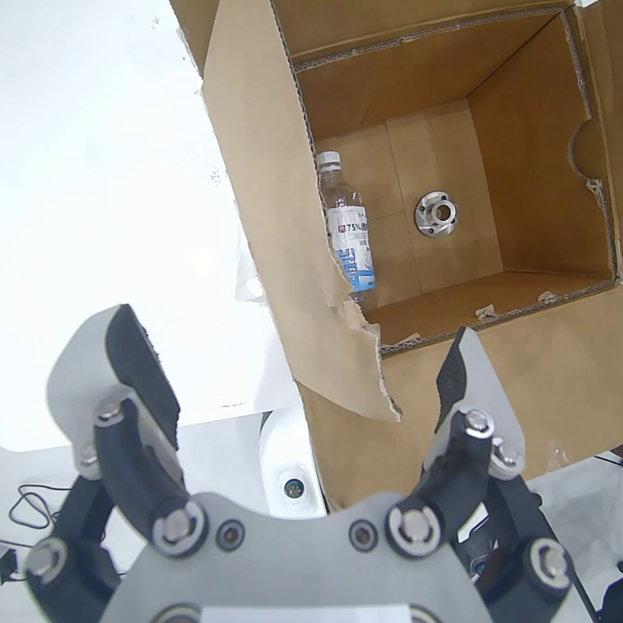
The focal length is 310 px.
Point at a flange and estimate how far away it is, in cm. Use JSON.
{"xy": [437, 215], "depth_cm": 38.9}
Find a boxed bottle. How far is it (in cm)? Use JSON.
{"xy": [349, 228], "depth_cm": 33.3}
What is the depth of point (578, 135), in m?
0.26
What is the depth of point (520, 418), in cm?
23.8
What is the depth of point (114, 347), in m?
0.09
